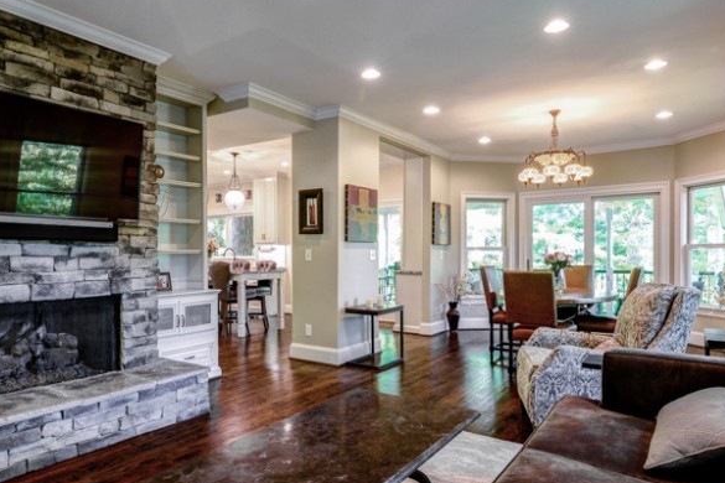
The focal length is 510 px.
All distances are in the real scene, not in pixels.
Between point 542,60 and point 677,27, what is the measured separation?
0.84 m

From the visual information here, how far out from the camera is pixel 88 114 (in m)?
3.21

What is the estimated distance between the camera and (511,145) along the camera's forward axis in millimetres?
7220

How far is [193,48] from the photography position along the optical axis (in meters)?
3.66

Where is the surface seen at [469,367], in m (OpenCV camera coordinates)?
(1.05, 1.28, 5.24)

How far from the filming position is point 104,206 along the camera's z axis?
10.8 feet

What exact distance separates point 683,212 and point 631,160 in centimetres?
94

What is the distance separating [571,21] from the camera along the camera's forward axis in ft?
11.3

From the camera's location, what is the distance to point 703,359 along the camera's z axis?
2452mm

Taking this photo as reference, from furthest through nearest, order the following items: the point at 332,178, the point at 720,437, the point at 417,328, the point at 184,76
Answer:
the point at 417,328, the point at 332,178, the point at 184,76, the point at 720,437

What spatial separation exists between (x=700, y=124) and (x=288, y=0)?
5.43m

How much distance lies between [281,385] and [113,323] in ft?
5.10

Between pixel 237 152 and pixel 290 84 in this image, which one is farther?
pixel 237 152

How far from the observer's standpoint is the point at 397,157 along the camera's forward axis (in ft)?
24.2

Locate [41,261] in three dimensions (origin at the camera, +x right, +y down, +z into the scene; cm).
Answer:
(-202, 13, 302)

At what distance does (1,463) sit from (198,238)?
2.51 metres

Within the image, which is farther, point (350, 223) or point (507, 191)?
point (507, 191)

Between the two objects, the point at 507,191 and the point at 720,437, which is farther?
the point at 507,191

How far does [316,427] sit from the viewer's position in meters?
2.15

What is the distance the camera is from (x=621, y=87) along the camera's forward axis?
4.80 meters

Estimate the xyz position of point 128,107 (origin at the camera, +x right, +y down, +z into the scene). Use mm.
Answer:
(-1691, -960, 3561)

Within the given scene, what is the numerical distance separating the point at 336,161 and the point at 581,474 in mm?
3933

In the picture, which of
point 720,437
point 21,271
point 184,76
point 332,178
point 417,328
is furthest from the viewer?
point 417,328
